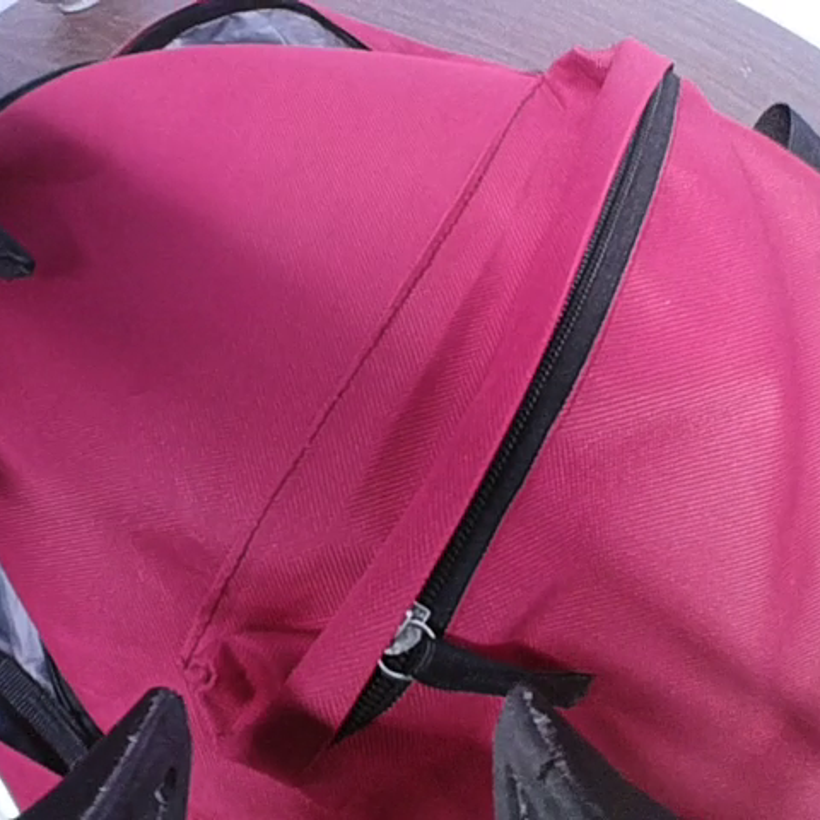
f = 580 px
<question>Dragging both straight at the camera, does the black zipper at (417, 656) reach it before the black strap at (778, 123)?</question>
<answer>yes</answer>
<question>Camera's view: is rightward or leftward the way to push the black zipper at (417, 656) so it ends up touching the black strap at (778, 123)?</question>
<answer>rightward</answer>
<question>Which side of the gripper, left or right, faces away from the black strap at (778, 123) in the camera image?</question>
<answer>left</answer>
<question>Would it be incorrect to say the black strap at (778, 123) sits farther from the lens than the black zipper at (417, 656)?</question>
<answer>no</answer>
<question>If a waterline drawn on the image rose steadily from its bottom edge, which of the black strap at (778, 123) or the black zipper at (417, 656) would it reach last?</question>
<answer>the black strap</answer>
